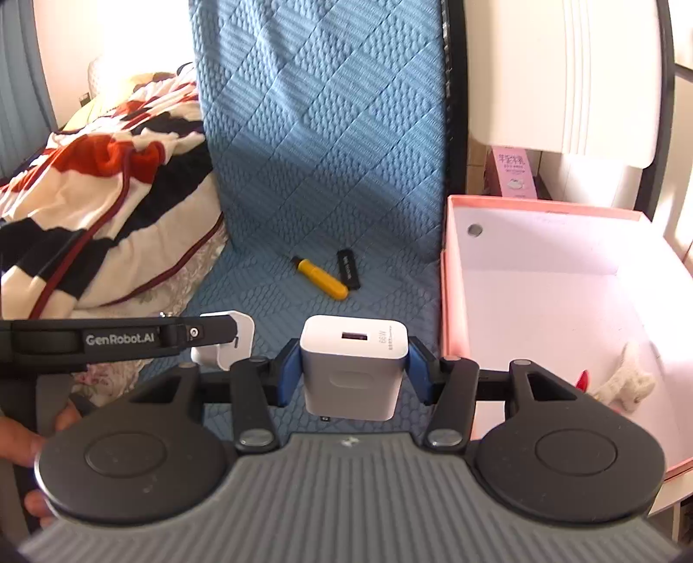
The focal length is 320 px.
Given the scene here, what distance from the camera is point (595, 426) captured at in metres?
0.047

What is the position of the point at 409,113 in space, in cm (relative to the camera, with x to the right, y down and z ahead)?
(7.1, -18.1, 35.0)

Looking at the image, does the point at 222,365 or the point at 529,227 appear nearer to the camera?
the point at 222,365

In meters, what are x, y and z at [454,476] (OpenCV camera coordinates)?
(0.018, 0.037, 0.045)

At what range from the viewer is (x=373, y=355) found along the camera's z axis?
110mm

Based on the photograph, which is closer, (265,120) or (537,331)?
(537,331)

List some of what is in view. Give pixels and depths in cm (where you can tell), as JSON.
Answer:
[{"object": "small plush toy", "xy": [627, 380]}, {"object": "pink carton", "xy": [515, 173], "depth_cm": 112.0}, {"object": "pink box", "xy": [445, 276]}, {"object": "yellow screwdriver", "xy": [322, 279], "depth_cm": 43.3}, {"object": "round magnet", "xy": [474, 229], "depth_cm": 39.1}, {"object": "black USB stick", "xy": [348, 269], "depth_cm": 45.3}]

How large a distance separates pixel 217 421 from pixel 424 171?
0.377m

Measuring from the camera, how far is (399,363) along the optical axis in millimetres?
111

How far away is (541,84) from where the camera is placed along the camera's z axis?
0.284 m

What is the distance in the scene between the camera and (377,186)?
0.425m

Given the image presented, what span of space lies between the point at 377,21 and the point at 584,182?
0.907 meters

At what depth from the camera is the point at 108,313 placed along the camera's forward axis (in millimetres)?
308

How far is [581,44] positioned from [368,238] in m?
0.413

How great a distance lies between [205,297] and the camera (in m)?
0.442

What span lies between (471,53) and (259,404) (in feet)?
1.257

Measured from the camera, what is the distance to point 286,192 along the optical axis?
0.466 metres

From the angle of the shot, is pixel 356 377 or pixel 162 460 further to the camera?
pixel 356 377
